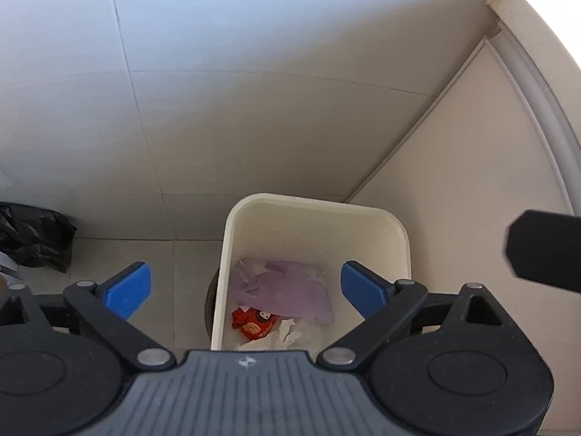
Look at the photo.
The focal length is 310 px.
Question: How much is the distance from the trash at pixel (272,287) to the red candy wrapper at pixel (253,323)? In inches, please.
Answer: 2.6 inches

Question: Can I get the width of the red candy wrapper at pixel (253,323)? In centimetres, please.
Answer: 6.6 centimetres

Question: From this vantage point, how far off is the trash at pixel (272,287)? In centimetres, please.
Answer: 49.3 centimetres

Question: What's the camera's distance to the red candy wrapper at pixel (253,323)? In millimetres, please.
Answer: 473 millimetres

